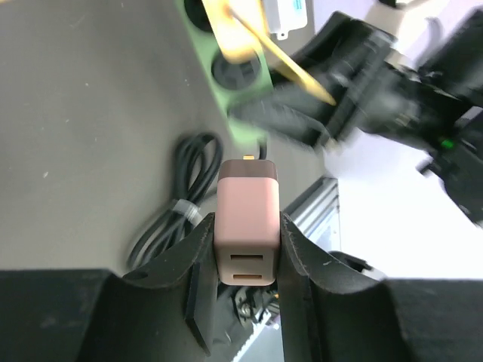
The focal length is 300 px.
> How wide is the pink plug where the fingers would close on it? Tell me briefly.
Close to 2.5 cm.
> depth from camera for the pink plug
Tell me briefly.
Somewhere near 11.2 cm.
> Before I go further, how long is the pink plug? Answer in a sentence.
I'd say 5.3 cm.
